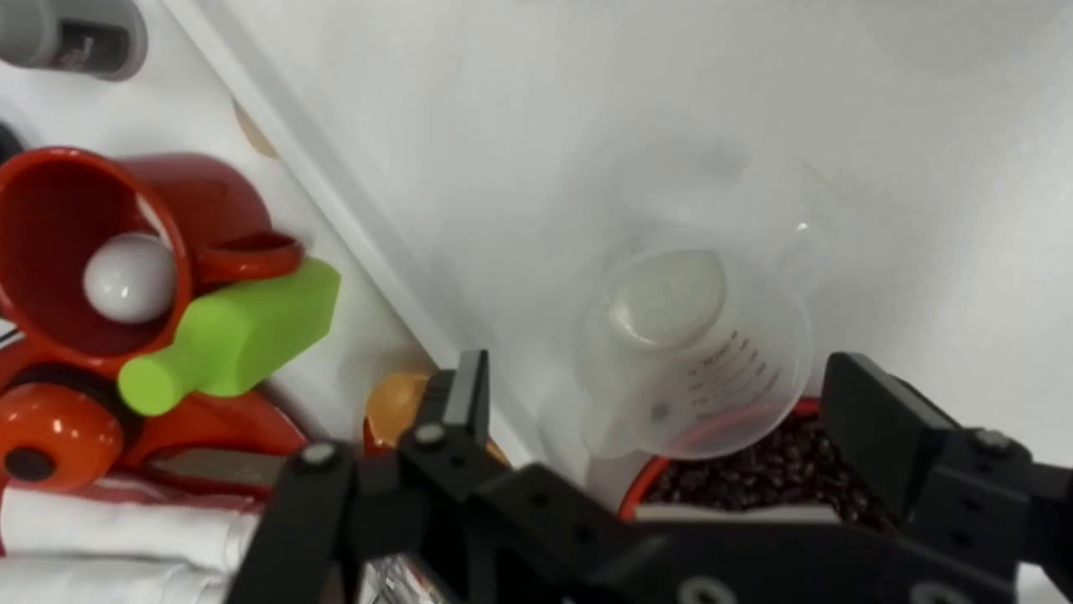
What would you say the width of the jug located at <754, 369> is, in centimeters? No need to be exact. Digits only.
11
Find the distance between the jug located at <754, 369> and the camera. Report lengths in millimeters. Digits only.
292
